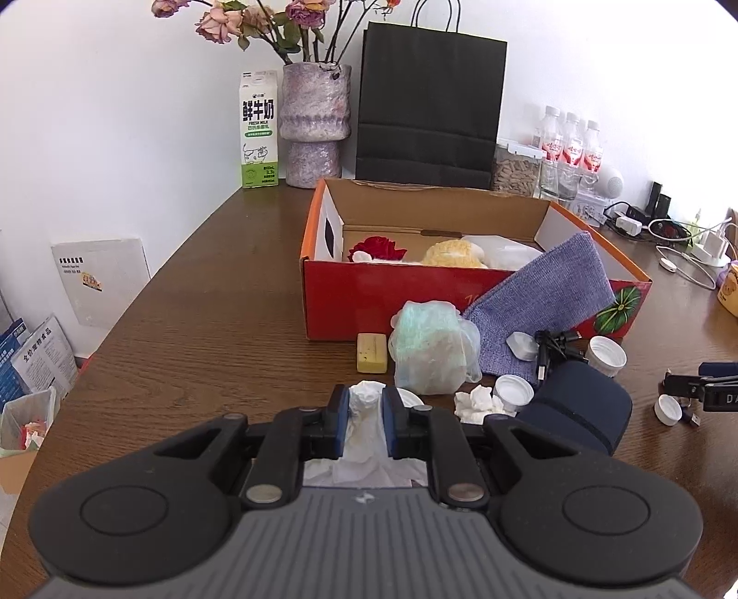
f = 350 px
**Taking 800 millimeters as the threshold, is the black bag at (429, 106) beyond it from the camera? Write 1 for yes and 0 for no.**
0

**How much distance separates the camera from pixel (449, 442)?**
Judging by eye, pixel (449, 442) is 80 millimeters from the camera.

**The yellow block at (371, 353) to the black bag at (429, 106), how far?**
In the real scene, the yellow block at (371, 353) and the black bag at (429, 106) are separated by 488 millimeters, point to point.

**Measure the crumpled white tissue at (365, 406) to the purple cloth at (549, 300), straight line.**
The Euclidean distance from the crumpled white tissue at (365, 406) to the purple cloth at (549, 300) measures 182 millimeters.

**Is the crumpled white tissue at (365, 406) nearer the camera than the purple cloth at (549, 300) is? Write 1 for yes and 0 for no.**
1

**For this image, determine the depth of the milk carton at (258, 132).**
Relative to the camera, the milk carton at (258, 132) sits at a depth of 556 millimeters.

